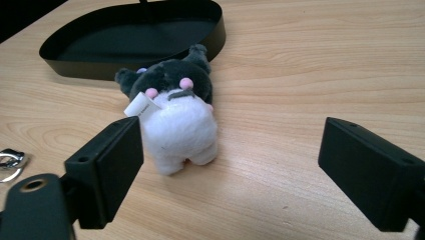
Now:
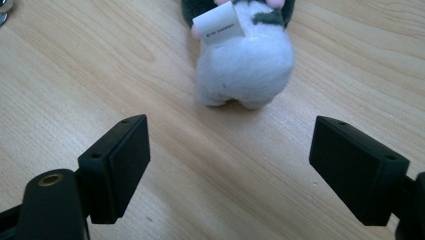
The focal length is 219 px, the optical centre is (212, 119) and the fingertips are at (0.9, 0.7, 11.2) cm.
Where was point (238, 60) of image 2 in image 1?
[162, 125]
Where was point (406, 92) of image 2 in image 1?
[329, 105]
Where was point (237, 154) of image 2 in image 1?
[205, 207]
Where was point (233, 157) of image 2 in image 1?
[202, 211]
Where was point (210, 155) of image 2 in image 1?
[182, 217]
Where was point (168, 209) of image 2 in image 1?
out of view
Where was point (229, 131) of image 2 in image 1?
[193, 190]
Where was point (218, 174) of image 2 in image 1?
[192, 232]
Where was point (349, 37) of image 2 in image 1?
[268, 88]
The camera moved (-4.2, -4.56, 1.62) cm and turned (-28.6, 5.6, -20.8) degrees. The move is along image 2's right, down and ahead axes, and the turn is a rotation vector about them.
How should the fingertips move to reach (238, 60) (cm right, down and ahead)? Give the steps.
Same point in image 1: (162, 125)
Lens distortion: small
Without the rotation = (162, 125) rotated by (28.6, -5.6, 20.8) degrees = (153, -19)
Disparity in x = 153 - 238 = -85 px
Pixels from centre = 153 - 212 = -59 px
Depth = (focal length * move right - pixels from centre * move ahead) / disparity = (219 * (-4.2) - (-59) * 1.62) / (-85) = (-919.8 - (-95.58)) / (-85) = -824.22 / (-85) = 9.7 cm
Right of the camera = (x - centre x) * depth / focal length = (238 - 212) * 9.7 / 219 = 1.2 cm
Down from the camera = (y - centre y) * depth / focal length = (60 - 119) * 9.7 / 219 = -2.6 cm
Offset = (right, down, depth) - fingertips = (1.2, -2.6, 9.7) - (0.9, 0.7, 11.2) = (0.3, -3.3, -1.5) cm
Between the fingers? no
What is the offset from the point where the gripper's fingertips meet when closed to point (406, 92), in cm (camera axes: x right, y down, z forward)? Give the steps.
Same point in image 1: (329, 105)
Lens distortion: small
Without the rotation = (329, 105) rotated by (28.6, -5.6, 20.8) degrees = (332, 34)
Disparity in x = 332 - 406 = -74 px
Pixels from centre = 332 - 212 = 120 px
Depth = (focal length * move right - pixels from centre * move ahead) / disparity = (219 * (-4.2) - 120 * 1.62) / (-74) = (-919.8 - 194.4) / (-74) = -1114.2 / (-74) = 15.1 cm
Right of the camera: about 13.6 cm
Down from the camera: about -1.9 cm
Offset = (right, down, depth) - fingertips = (13.6, -1.9, 15.1) - (0.9, 0.7, 11.2) = (12.7, -2.6, 3.9) cm
Between the fingers? no
